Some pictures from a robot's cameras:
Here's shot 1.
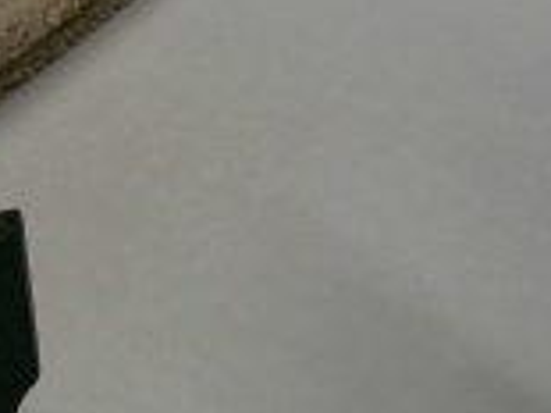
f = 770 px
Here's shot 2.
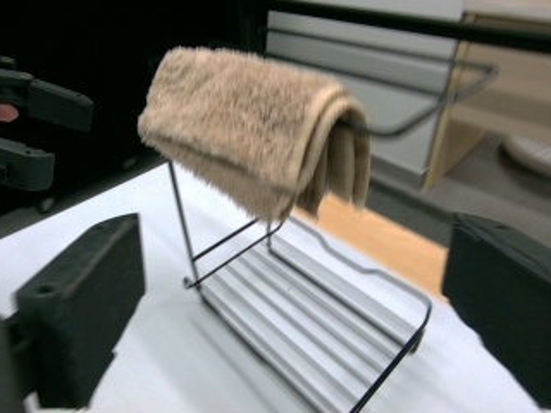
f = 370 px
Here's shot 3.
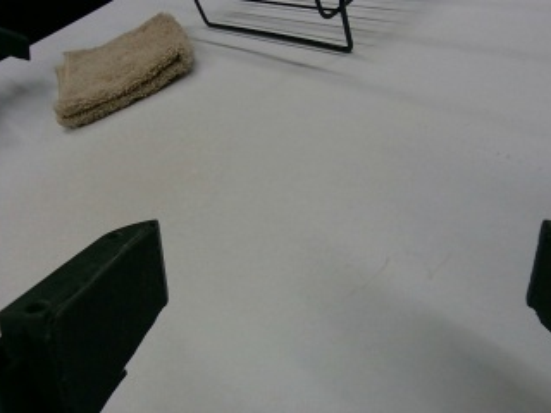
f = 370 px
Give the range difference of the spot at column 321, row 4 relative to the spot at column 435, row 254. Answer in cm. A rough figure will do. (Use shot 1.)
6
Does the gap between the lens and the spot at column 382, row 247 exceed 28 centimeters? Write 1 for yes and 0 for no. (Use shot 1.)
0
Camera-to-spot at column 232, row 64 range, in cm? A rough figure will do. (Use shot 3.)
32
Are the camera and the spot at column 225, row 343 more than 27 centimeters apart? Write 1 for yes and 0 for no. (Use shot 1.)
0
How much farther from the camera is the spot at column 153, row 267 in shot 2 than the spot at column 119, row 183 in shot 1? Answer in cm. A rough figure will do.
25
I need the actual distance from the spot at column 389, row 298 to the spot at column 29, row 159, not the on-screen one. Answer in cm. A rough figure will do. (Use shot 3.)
31
